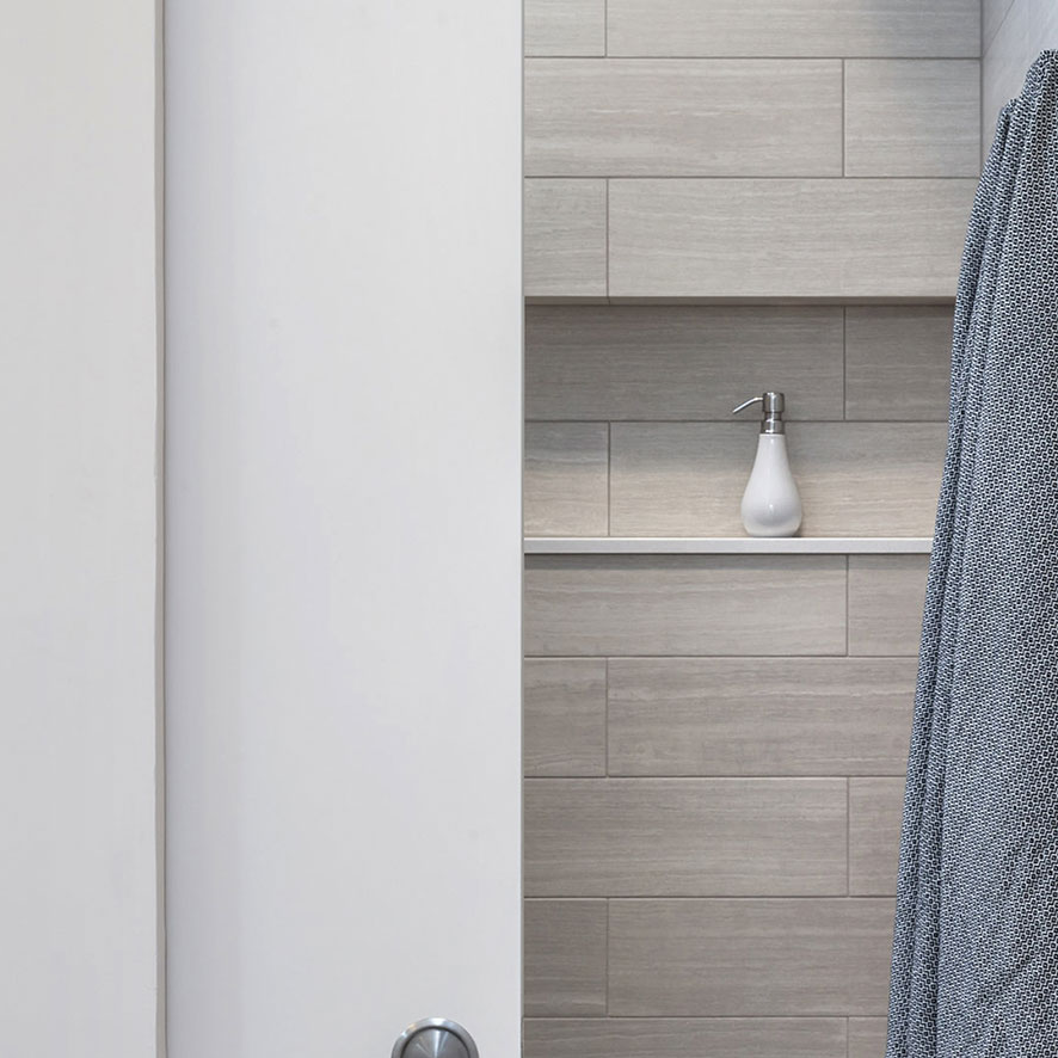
length (the white soap dispenser @ 772,478) (cm) = 17
depth to the white soap dispenser @ 772,478 (cm) = 229
